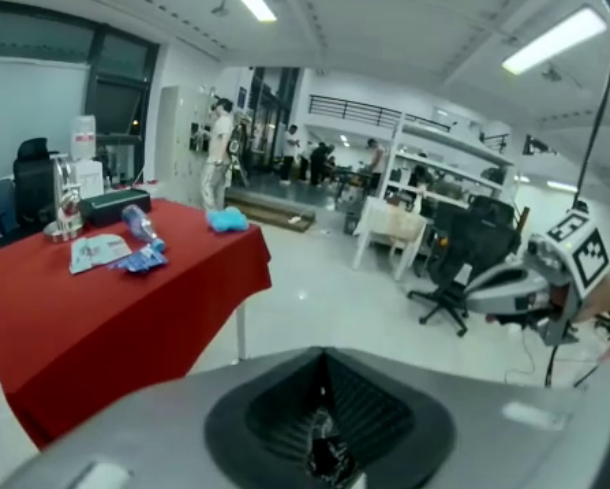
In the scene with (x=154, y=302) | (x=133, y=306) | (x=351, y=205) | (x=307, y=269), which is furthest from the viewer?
(x=351, y=205)

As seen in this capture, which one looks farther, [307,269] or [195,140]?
[195,140]

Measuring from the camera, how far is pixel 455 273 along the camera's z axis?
53.10 inches

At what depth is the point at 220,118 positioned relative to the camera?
7.942ft

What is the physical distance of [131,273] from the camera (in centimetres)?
38.7

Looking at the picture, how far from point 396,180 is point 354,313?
81.13 inches

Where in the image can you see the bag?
(326, 445)

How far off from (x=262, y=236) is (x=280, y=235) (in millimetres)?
2046

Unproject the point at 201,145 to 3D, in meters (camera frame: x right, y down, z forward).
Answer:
(-1.657, -1.569, 2.927)

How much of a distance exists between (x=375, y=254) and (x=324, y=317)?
160.7 centimetres

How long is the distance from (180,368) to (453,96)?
4.286 m

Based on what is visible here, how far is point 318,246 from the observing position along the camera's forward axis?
2.726m

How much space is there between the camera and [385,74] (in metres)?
2.573

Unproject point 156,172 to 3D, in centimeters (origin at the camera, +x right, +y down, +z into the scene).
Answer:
(-225.4, -108.1, 267.3)

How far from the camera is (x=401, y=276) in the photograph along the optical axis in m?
2.306

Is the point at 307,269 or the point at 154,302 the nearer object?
the point at 154,302

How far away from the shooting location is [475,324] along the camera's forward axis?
5.312 ft

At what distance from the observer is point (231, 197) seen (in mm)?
3616
